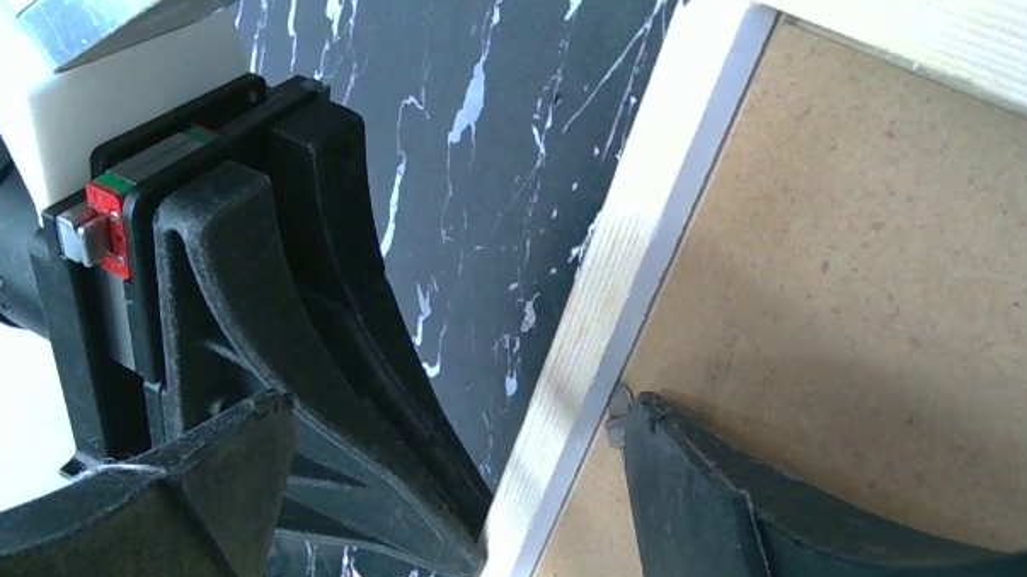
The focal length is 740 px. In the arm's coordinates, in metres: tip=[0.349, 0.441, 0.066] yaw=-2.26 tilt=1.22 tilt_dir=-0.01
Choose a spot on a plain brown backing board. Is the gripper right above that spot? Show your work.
Plain brown backing board: at (929, 327)
Going straight down, the gripper lands at: (565, 394)
Offset right in the image ≈ 0.073 m
Offset up in the image ≈ 0.019 m
Image right, in the arm's axes = (cos(yaw), sin(yaw)) = (cos(-2.26), sin(-2.26)) = (-0.636, -0.772)
Image up, in the arm's axes = (-sin(yaw), cos(yaw)) = (0.772, -0.636)
Move = offset right * image right + offset up * image up = 0.073 * (-0.636, -0.772) + 0.019 * (0.772, -0.636) = (-0.032, -0.068) m
New position = tip + move = (0.349, 0.441) + (-0.032, -0.068) = (0.317, 0.373) m
Distance to move = sqrt((-0.032)^2 + (-0.068)^2) = 0.075 m
Lined up (within 0.02 m)? 0.075 >= 0.02, so no
